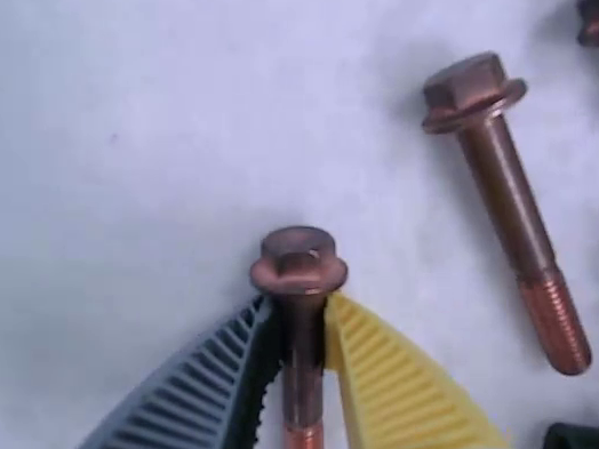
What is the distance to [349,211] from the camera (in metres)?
0.12

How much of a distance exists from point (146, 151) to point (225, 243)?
0.03 m

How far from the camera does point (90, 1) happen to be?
4.22 inches

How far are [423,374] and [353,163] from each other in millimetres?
46

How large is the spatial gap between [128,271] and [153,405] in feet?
0.14

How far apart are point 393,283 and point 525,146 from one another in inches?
1.64

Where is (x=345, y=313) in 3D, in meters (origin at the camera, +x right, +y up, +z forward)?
(0.010, -0.019, 0.111)

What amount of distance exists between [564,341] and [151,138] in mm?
101

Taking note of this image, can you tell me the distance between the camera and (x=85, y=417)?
0.441 feet

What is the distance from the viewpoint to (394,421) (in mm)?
89

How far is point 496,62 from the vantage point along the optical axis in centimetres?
9.5

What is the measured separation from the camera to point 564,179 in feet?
0.36

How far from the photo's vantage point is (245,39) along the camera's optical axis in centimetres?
10.7

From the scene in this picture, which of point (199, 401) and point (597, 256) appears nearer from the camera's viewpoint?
point (199, 401)

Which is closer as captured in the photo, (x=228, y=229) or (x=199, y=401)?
(x=199, y=401)

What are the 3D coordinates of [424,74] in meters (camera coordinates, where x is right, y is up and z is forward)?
(0.026, 0.031, 0.106)

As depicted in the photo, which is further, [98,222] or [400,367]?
[98,222]

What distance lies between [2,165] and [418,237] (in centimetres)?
9.4

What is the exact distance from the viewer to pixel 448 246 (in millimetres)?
115

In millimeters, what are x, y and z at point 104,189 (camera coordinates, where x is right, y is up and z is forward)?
(-43, 8, 118)

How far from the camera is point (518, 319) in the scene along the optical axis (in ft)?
0.39
